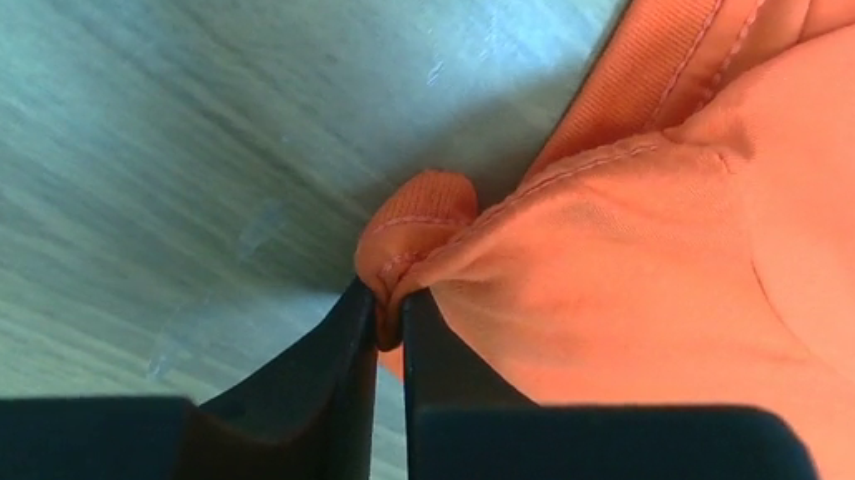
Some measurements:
- How far are the gripper fingertips from the orange cloth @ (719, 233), in mm? A rough figure will do. Just the number.
= 85
